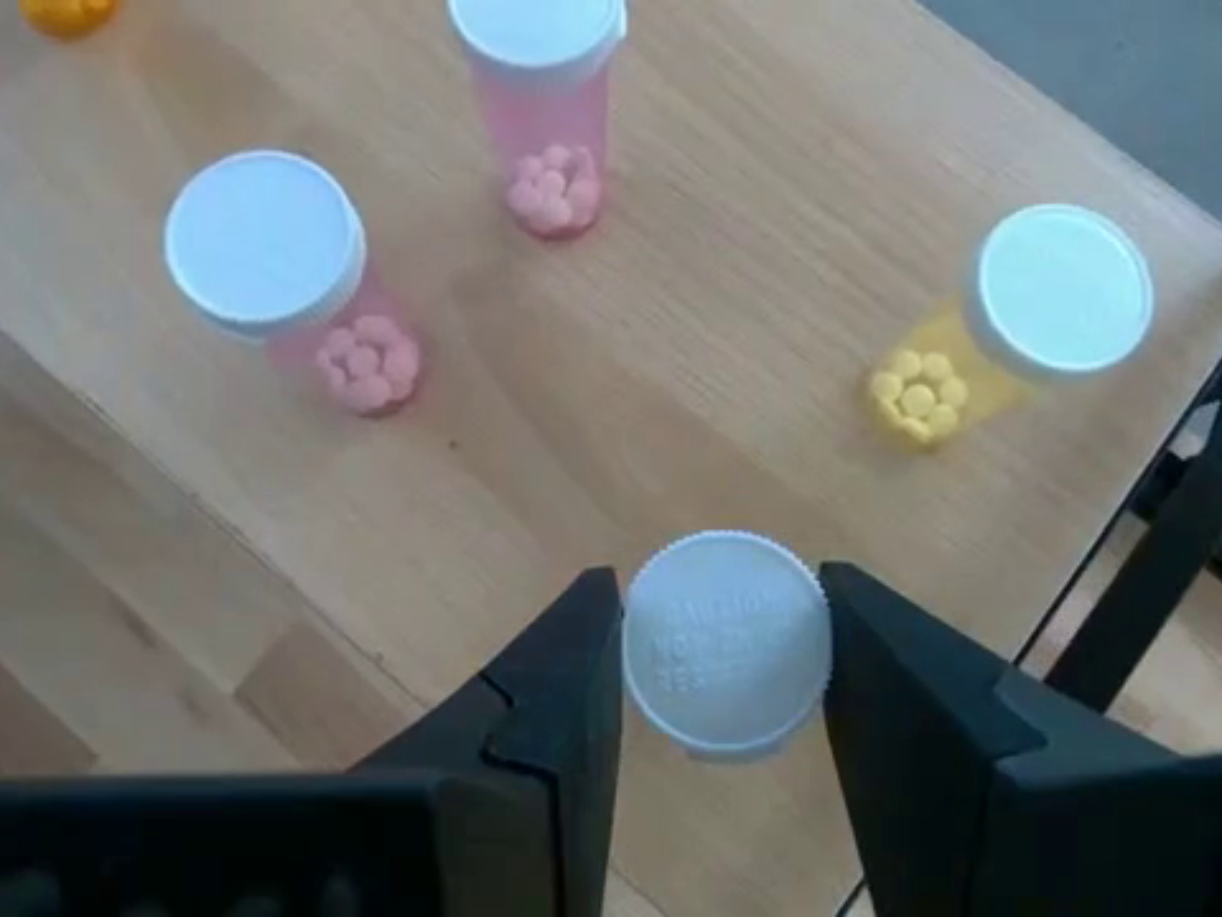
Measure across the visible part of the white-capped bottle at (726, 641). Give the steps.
True size ≈ 2.7 cm
Opposite edges: (726, 531), (726, 757)
Apparent size = 757 - 531 = 226 px
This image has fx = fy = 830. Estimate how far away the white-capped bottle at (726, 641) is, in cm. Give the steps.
Distance from the camera = focal length · true size / apparent size = 830 · 2.7 / 226 = 9.9 cm
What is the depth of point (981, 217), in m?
0.189
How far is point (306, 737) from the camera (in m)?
0.298
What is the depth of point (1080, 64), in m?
1.357
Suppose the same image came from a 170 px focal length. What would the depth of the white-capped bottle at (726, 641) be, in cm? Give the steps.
Distance from the camera = focal length · true size / apparent size = 170 · 2.7 / 226 = 2.0 cm
